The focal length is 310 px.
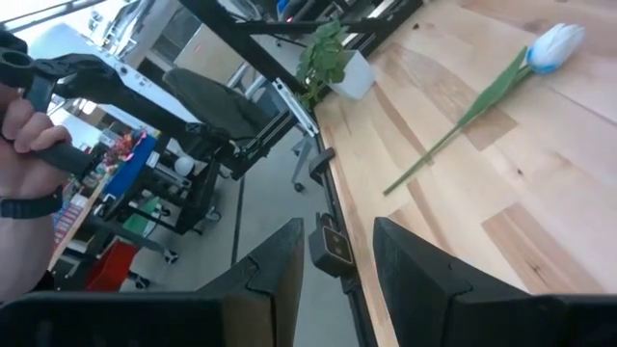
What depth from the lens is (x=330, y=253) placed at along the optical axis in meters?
0.35

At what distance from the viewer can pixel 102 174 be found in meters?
3.14

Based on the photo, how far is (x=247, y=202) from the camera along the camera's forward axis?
9.382 ft

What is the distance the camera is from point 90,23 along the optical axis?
4.04 m

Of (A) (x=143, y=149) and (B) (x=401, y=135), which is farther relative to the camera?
(A) (x=143, y=149)

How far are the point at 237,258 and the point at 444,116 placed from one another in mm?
2250

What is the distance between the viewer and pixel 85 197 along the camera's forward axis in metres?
3.11

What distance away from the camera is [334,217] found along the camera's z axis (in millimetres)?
457

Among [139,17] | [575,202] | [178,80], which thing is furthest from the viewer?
[139,17]

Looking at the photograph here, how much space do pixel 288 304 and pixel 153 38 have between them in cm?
539.7

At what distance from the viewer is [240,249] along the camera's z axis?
2.46m

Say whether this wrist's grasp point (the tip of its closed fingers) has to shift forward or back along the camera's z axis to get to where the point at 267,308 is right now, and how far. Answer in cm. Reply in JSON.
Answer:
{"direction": "back", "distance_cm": 5.5}

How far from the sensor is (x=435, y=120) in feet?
1.36

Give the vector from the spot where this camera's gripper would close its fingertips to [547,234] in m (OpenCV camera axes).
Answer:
(0.181, 0.030, 0.141)

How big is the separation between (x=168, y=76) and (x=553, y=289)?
175.1cm

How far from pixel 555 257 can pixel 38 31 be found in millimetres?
4713

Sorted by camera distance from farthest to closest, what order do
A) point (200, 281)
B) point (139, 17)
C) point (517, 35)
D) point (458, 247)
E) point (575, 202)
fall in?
point (139, 17), point (200, 281), point (517, 35), point (458, 247), point (575, 202)

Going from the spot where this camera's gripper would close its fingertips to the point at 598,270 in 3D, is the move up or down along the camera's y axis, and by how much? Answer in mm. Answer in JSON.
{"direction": "down", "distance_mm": 48}

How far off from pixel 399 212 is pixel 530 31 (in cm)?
27.4

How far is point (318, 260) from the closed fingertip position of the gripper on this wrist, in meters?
0.26

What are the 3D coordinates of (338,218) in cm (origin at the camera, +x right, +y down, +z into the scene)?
(4.2, 6.1, 44.7)

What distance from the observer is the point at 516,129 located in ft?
1.05

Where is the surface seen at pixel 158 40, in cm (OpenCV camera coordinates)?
(-221.8, -197.4, 456.8)

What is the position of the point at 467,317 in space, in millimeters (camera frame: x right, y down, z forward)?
(27, 25, 54)

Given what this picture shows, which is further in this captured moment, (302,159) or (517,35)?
(302,159)

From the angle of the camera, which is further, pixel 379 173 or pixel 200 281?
pixel 200 281

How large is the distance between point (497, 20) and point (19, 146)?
601 mm
